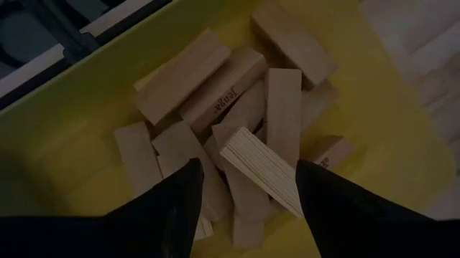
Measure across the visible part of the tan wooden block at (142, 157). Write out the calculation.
Physical size ≈ 2.5 cm
Opposite edges: (123, 164), (155, 154)
Size in pixels = √((155 − 123)² + (164 − 154)²) = 34 px
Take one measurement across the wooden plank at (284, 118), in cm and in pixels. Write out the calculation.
Physical size ≈ 2.5 cm
Opposite edges: (267, 118), (300, 118)
Size in pixels = 300 − 267 = 33 px
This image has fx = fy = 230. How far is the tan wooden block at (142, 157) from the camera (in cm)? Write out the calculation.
Distance = focal length × physical size / size in pixels = 230 × 2.5 / 34 = 16.9 cm
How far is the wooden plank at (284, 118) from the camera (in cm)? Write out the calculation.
Distance = focal length × physical size / size in pixels = 230 × 2.5 / 33 = 17.4 cm
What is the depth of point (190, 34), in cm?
16.9
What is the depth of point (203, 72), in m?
0.17
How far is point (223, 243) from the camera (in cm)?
19.6
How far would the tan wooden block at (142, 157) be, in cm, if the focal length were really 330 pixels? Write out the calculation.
Distance = focal length × physical size / size in pixels = 330 × 2.5 / 34 = 24.3 cm
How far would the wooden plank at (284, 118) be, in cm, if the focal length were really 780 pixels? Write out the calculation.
Distance = focal length × physical size / size in pixels = 780 × 2.5 / 33 = 59.1 cm
